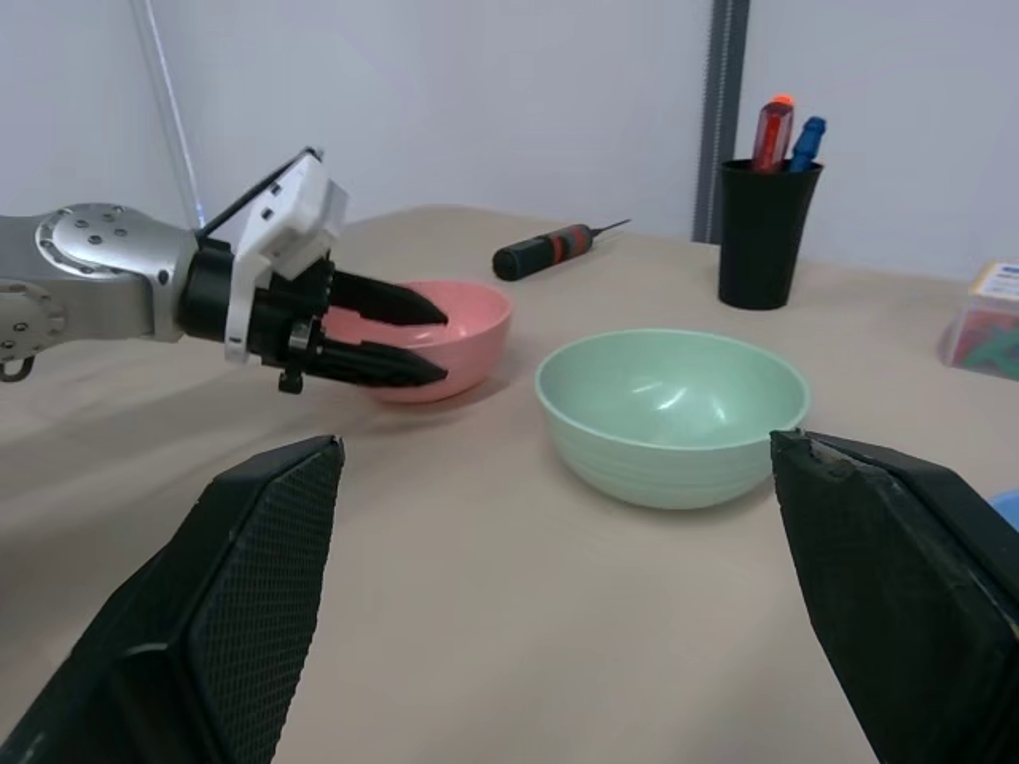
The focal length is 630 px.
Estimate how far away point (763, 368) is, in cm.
32.7
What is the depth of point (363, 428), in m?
0.38
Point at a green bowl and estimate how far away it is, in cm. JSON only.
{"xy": [667, 406], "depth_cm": 35.0}
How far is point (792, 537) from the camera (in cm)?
9.3
